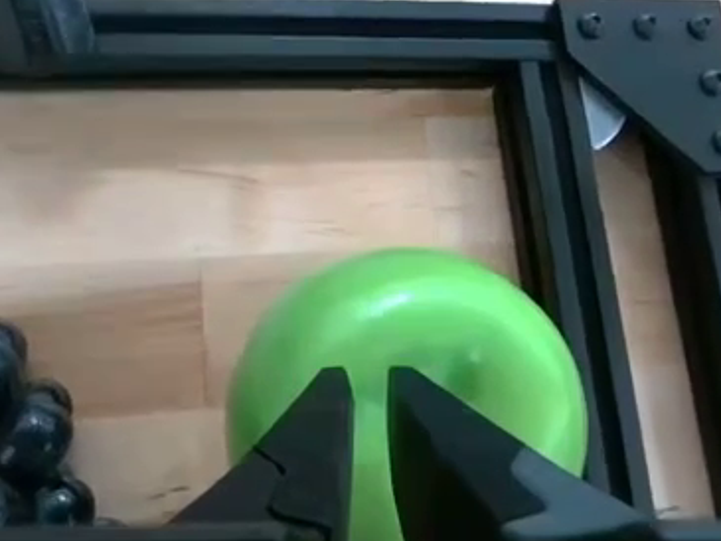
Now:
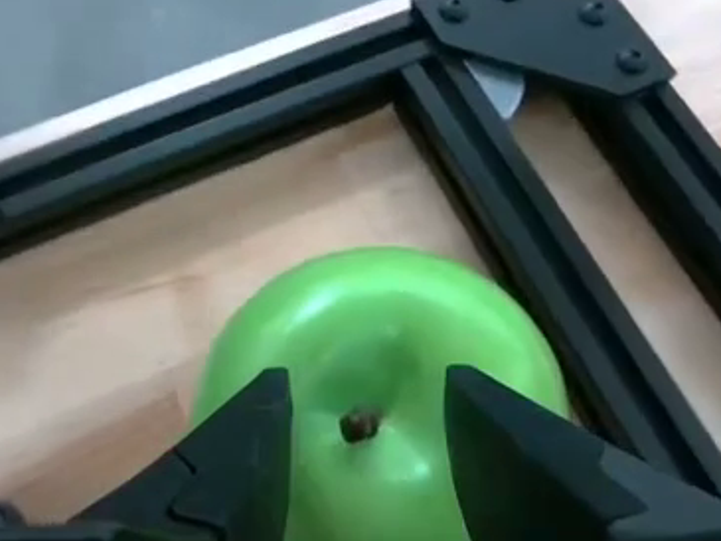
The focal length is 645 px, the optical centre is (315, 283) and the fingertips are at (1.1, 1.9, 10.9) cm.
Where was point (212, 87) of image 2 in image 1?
[337, 4]
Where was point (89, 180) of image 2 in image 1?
[192, 51]
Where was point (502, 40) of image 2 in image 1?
[622, 74]
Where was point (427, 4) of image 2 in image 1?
[569, 9]
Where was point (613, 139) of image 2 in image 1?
[678, 206]
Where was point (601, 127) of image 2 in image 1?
[673, 191]
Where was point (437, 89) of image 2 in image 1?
[544, 95]
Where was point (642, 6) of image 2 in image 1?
out of view
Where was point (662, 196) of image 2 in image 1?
[697, 273]
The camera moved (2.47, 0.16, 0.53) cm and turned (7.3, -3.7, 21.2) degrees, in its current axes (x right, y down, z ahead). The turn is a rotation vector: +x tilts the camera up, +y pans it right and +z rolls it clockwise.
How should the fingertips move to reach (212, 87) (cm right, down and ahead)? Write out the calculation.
Same point in image 1: (337, 4)
Lens distortion: small
Without the rotation = (337, 4) rotated by (-7.3, 3.7, -21.2) degrees = (293, 98)
Shift in x = 293 − 212 = 81 px
Pixels from centre = 293 − 315 = -22 px
Depth = (focal length × move right − pixels from centre × move ahead) / shift = (645 × 2.47 − (-22) × 0.53) / 81 = (1593.15 − (-11.66)) / 81 = 1604.81 / 81 = 19.8 cm
Right of the camera = (x − centre x) × depth / focal length = (212 − 315) × 19.8 / 645 = -3.2 cm
Down from the camera = (y − centre y) × depth / focal length = (87 − 283) × 19.8 / 645 = -6.0 cm
Offset = (right, down, depth) − fingertips = (-3.2, -6.0, 19.8) − (1.1, 1.9, 10.9) = (-4.3, -7.9, 8.9) cm
Between the fingers? no
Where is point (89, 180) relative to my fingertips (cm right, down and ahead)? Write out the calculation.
Same point in image 1: (192, 51)
Lens distortion: small
Without the rotation = (192, 51) rotated by (-7.3, 3.7, -21.2) degrees = (180, 190)
Shift in x = 180 − 89 = 91 px
Pixels from centre = 180 − 315 = -135 px
Depth = (focal length × move right − pixels from centre × move ahead) / shift = (645 × 2.47 − (-135) × 0.53) / 91 = (1593.15 − (-71.55)) / 91 = 1664.7 / 91 = 18.3 cm
Right of the camera = (x − centre x) × depth / focal length = (89 − 315) × 18.3 / 645 = -6.4 cm
Down from the camera = (y − centre y) × depth / focal length = (180 − 283) × 18.3 / 645 = -2.9 cm
Offset = (right, down, depth) − fingertips = (-6.4, -2.9, 18.3) − (1.1, 1.9, 10.9) = (-7.5, -4.8, 7.4) cm
Between the fingers? no
